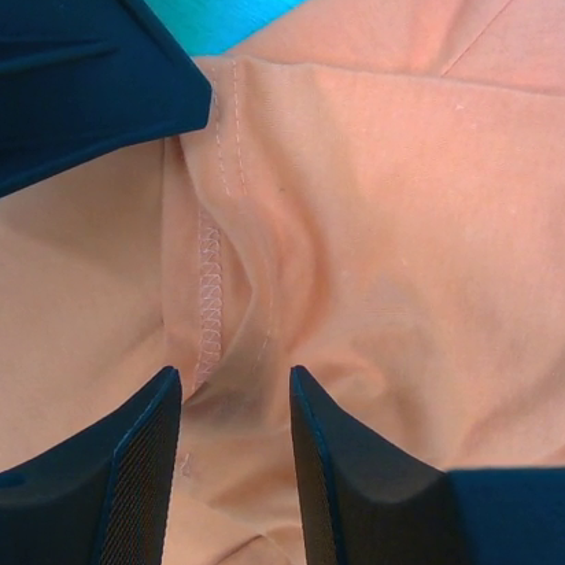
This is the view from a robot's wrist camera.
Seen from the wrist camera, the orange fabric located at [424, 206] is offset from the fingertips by 6 cm to the right.
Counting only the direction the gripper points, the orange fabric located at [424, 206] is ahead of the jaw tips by 5 cm.
